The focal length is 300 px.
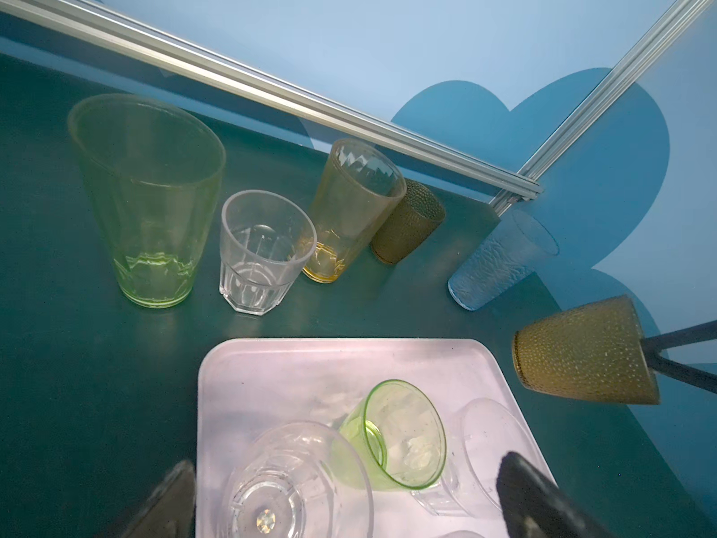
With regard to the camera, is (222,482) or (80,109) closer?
(80,109)

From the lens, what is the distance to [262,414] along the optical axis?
0.24 m

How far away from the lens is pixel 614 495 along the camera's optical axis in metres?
0.40

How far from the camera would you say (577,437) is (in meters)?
0.43

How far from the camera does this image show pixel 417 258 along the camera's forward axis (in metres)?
0.49

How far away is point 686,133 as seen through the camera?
0.54 metres

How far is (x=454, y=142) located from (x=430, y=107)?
0.10 m

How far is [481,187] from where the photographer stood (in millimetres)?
733

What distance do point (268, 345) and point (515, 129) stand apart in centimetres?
64.8

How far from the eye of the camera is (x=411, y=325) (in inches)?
15.52

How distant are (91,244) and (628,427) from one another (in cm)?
78.2

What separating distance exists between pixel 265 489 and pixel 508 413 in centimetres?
31.4

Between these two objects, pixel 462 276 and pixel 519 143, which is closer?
pixel 462 276

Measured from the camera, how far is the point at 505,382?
405mm

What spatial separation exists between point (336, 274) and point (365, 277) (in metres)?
0.06

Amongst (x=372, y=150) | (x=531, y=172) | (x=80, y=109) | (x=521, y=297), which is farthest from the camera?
(x=531, y=172)

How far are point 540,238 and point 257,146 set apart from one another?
1.377ft

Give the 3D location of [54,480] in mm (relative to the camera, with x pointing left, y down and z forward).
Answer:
(186, 121, 169)

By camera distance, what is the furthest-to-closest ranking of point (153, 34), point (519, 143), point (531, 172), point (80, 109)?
point (531, 172)
point (519, 143)
point (153, 34)
point (80, 109)

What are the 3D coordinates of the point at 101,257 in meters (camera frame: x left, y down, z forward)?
(0.226, -0.009, 0.256)

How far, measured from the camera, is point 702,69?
53.7cm

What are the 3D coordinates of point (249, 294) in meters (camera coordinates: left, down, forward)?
(0.100, 0.023, 0.269)

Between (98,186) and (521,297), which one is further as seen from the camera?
(521,297)
